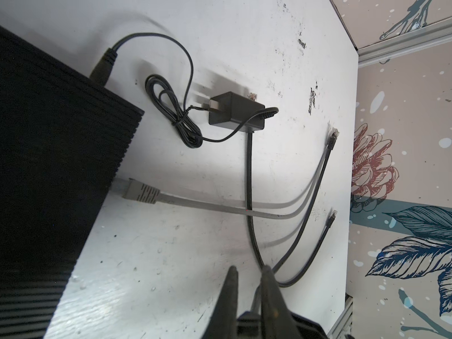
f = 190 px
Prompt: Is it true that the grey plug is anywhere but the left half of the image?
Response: No.

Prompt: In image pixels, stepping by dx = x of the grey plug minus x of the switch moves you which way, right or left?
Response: Right.

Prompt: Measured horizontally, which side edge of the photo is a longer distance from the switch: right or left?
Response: Right.

